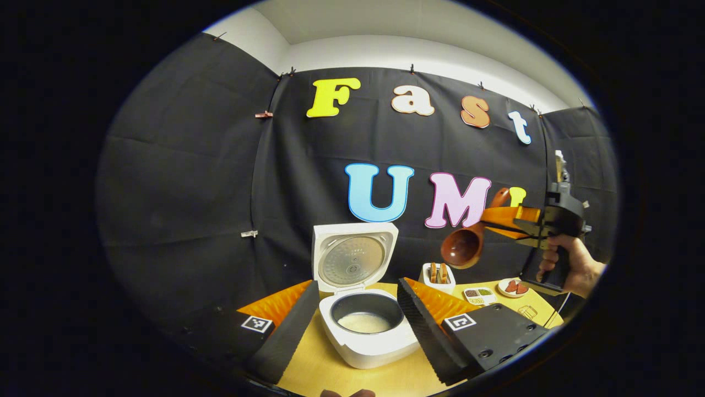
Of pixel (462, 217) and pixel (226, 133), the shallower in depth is pixel (226, 133).
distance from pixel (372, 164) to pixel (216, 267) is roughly 940 mm
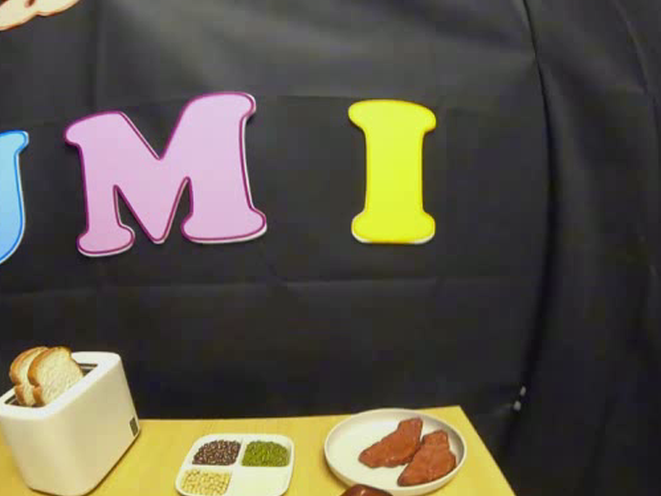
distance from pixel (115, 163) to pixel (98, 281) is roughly 257 mm
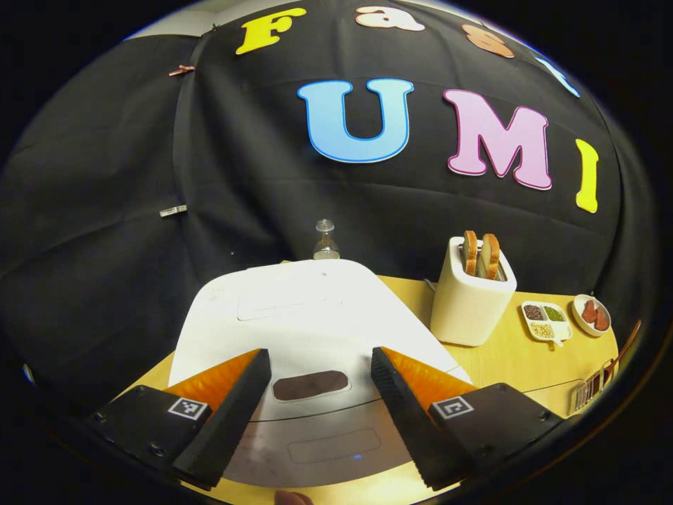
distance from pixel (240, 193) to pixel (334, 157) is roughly 334 mm
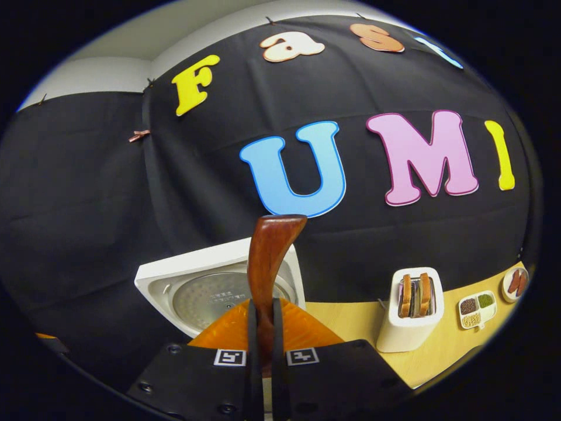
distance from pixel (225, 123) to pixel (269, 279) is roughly 618 mm
